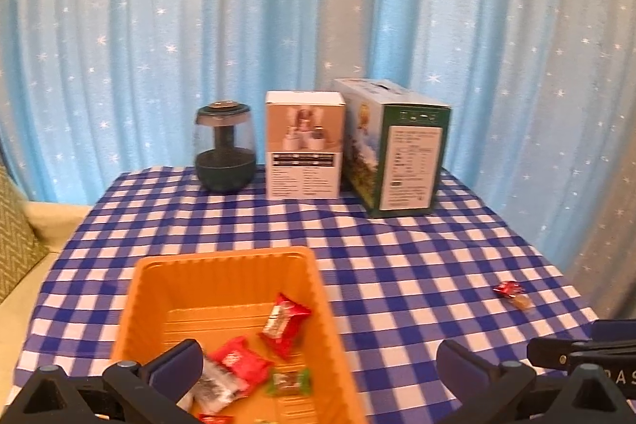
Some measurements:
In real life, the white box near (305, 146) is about 19.9 cm long.
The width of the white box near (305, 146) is 13.2 cm.
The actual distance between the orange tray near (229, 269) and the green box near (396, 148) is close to 32.4 cm.
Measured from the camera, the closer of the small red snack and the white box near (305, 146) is the small red snack.
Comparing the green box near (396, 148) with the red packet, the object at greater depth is the green box.
